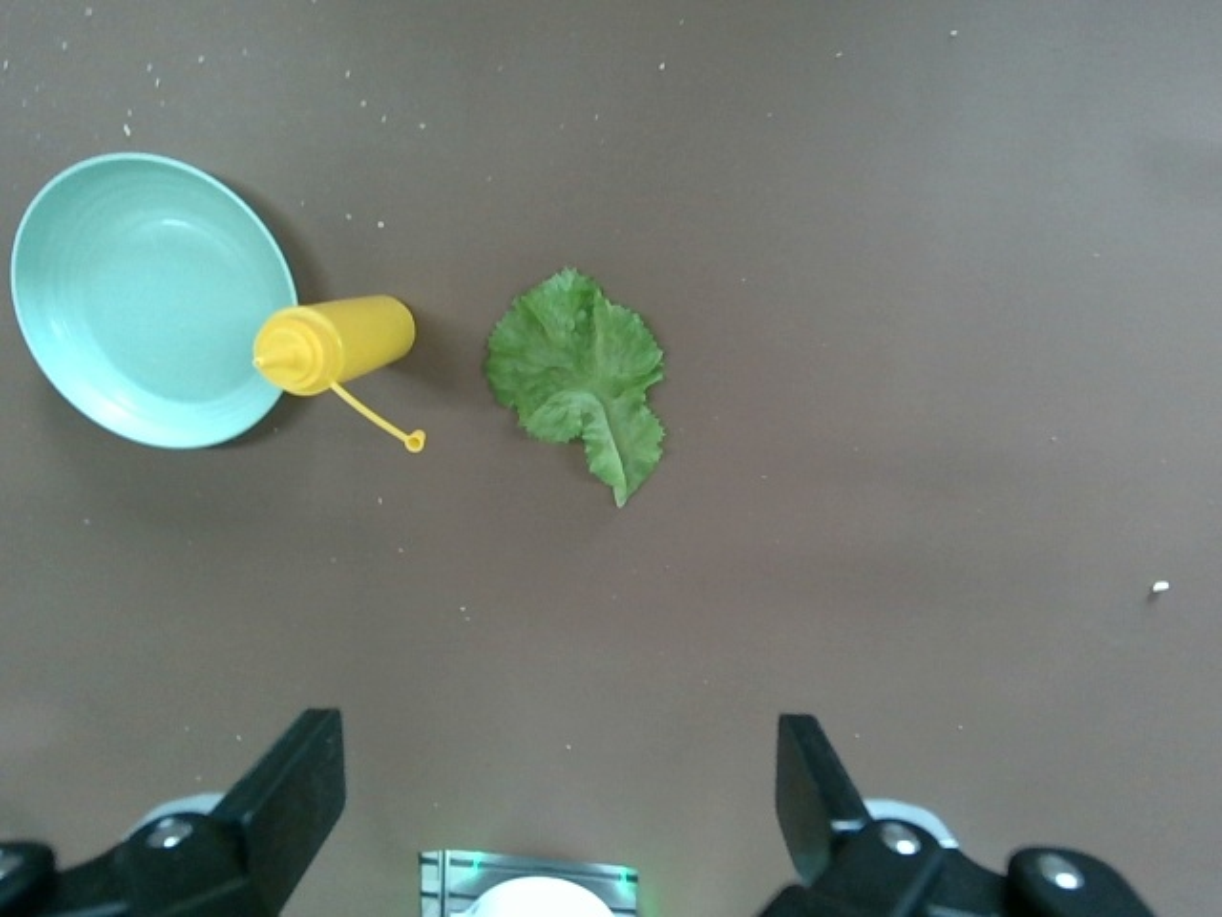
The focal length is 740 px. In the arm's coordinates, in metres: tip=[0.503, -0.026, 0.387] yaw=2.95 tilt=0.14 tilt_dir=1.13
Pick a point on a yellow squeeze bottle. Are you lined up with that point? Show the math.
Yellow squeeze bottle: pixel (312, 348)
Going straight down, the gripper lands at: (614, 411)
Error right in the picture ≈ -0.154 m
Error up in the picture ≈ 0.061 m
Picture right, in the arm's axes = (cos(yaw), sin(yaw)) = (cos(2.95), sin(2.95)) = (-0.982, 0.190)
Picture up, in the arm's axes = (-sin(yaw), cos(yaw)) = (-0.190, -0.982)
Move = error right × picture right + error up × picture up = -0.154 × (-0.982, 0.190) + 0.061 × (-0.190, -0.982) = (0.140, -0.089) m
Target = tip + move = (0.503, -0.026) + (0.140, -0.089) = (0.643, -0.115) m
Distance to move = √(0.140² + (-0.089)²) = 0.166 m
Lined up (within 0.02 m)? 0.166 ≥ 0.02, so no
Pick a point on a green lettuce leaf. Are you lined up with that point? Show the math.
Green lettuce leaf: pixel (575, 358)
Going straight down, the gripper lands at: (614, 411)
Error right in the picture ≈ -0.028 m
Error up in the picture ≈ 0.038 m
Picture right, in the arm's axes = (cos(yaw), sin(yaw)) = (cos(2.95), sin(2.95)) = (-0.982, 0.190)
Picture up, in the arm's axes = (-sin(yaw), cos(yaw)) = (-0.190, -0.982)
Move = error right × picture right + error up × picture up = -0.028 × (-0.982, 0.190) + 0.038 × (-0.190, -0.982) = (0.020, -0.043) m
Target = tip + move = (0.503, -0.026) + (0.020, -0.043) = (0.523, -0.069) m
Distance to move = √(0.020² + (-0.043)²) = 0.047 m
Lined up (within 0.02 m)? 0.047 ≥ 0.02, so no
